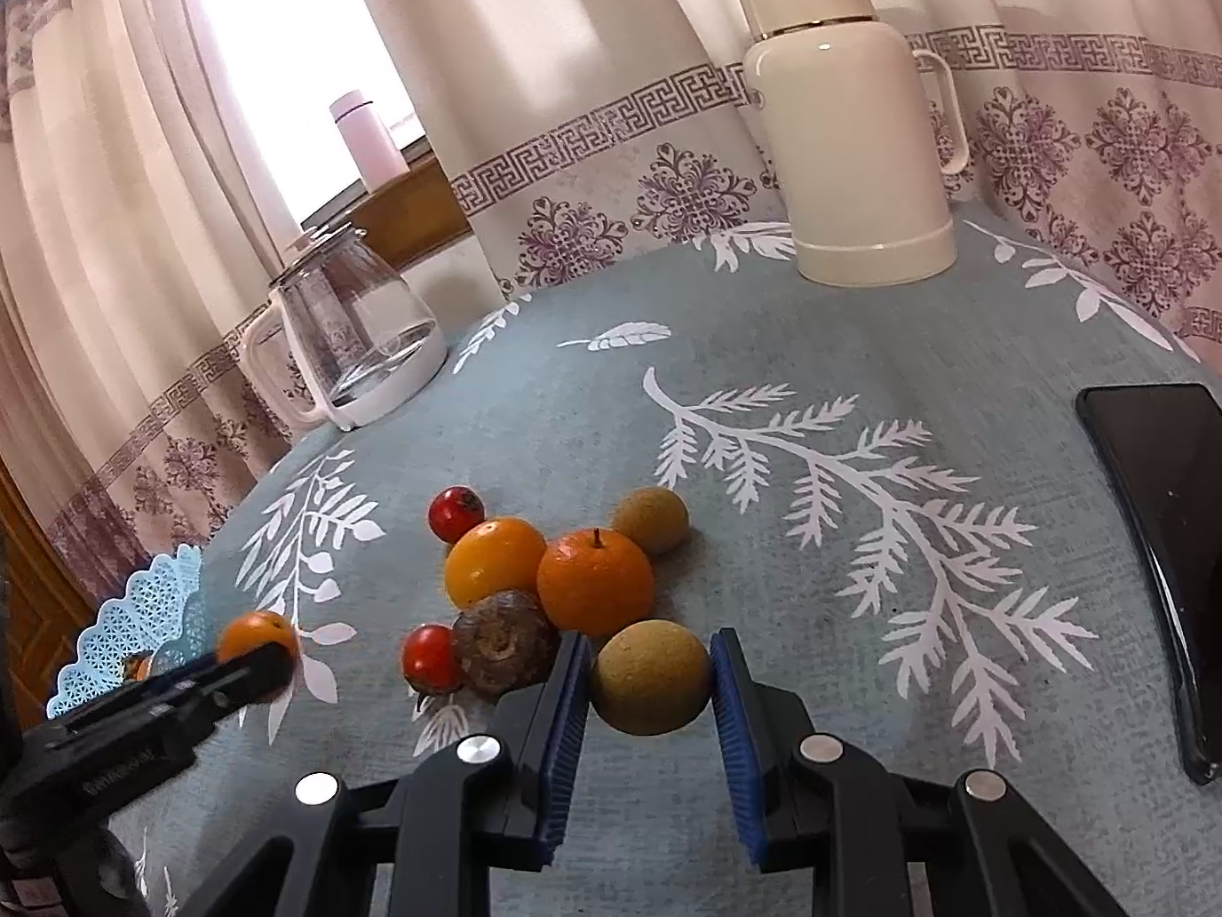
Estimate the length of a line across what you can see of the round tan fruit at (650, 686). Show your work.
Real size ≈ 2.6 cm
Edge pixels: (650, 619), (650, 735)
Size in pixels = 735 - 619 = 116 px
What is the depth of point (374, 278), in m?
0.472
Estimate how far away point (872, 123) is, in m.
0.259
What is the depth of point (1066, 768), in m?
0.097
